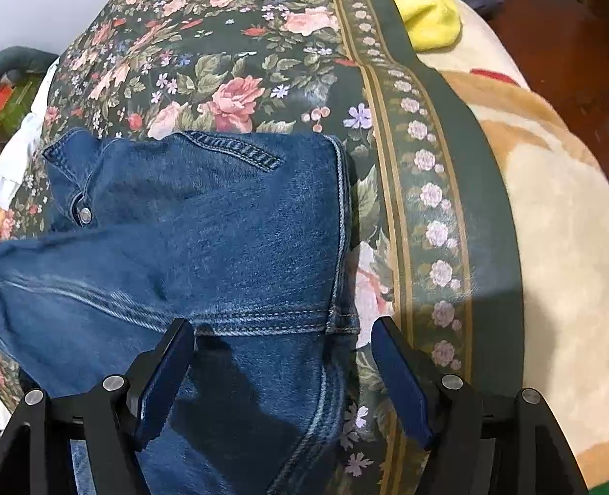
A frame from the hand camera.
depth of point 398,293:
13.8 cm.
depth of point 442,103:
14.8 cm.
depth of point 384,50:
21.6 cm.
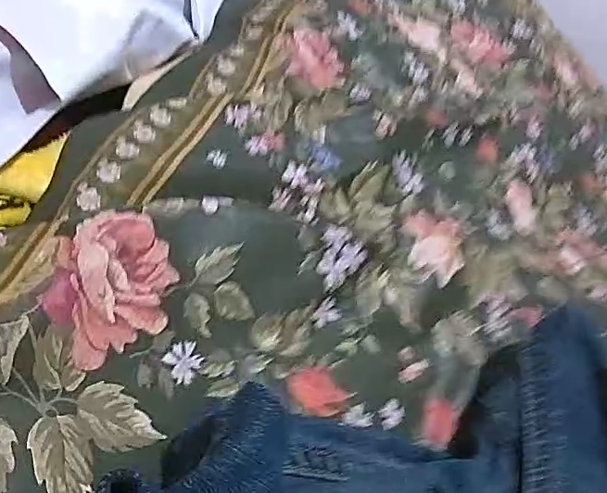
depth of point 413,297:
25.6 cm.
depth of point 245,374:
19.9 cm.
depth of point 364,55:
40.1 cm.
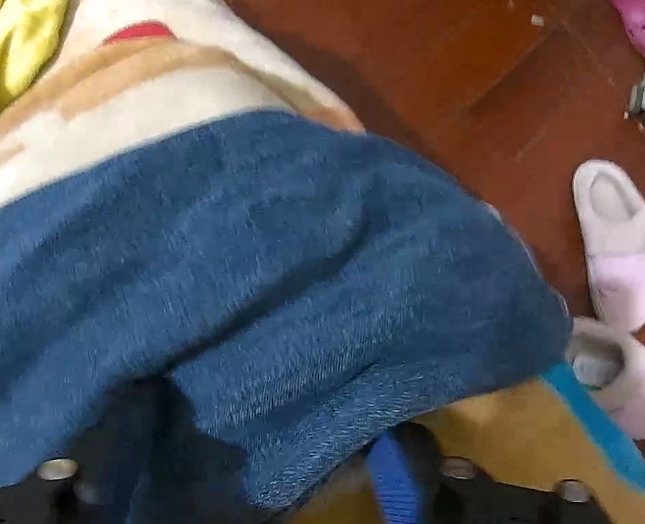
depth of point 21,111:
19.1 cm.
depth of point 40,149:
14.9 cm.
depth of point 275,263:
10.9 cm.
